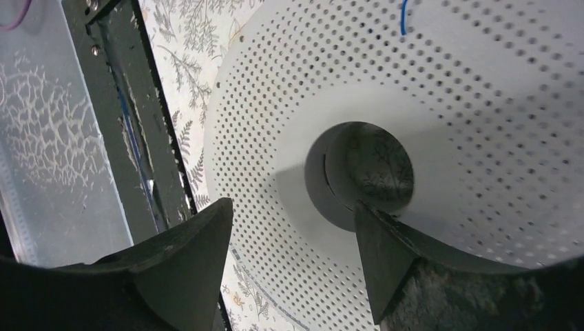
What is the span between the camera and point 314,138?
0.491 ft

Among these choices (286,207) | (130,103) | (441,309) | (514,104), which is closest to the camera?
(441,309)

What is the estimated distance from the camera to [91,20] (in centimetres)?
33.0

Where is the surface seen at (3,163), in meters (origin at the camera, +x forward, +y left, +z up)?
(0.549, 0.542, 0.010)

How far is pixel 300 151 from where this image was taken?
0.155 m

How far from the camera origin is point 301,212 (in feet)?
0.529

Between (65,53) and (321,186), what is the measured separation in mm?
403

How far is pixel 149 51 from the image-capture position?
0.299 m

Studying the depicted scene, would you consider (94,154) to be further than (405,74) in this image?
Yes

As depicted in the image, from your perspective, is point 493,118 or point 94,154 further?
point 94,154

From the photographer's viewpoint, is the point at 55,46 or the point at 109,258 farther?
the point at 55,46

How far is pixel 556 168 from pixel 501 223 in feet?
0.090

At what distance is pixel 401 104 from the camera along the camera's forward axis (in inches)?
4.99

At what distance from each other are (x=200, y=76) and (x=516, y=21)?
0.235m

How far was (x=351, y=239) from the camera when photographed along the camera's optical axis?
0.150 metres

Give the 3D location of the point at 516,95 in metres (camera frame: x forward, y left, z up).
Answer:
(0.106, -0.080, 0.026)

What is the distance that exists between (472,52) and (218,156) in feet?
0.460

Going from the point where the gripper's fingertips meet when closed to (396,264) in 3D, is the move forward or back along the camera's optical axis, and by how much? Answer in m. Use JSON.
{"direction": "back", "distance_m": 0.060}

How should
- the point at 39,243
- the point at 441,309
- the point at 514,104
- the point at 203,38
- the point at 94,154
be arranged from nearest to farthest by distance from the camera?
the point at 441,309, the point at 514,104, the point at 203,38, the point at 94,154, the point at 39,243

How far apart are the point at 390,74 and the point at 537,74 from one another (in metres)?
0.051

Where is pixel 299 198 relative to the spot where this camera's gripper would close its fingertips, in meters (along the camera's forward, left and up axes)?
(0.011, -0.004, 0.002)

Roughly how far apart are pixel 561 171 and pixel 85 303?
14.2 cm

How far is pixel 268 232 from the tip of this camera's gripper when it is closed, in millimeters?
35

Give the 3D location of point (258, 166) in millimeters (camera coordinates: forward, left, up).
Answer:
(170, 21, 1)

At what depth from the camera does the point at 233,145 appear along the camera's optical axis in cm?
17.7

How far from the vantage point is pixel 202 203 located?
0.975 feet

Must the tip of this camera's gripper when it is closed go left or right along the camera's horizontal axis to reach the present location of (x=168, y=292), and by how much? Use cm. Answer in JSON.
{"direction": "left", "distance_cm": 3.2}
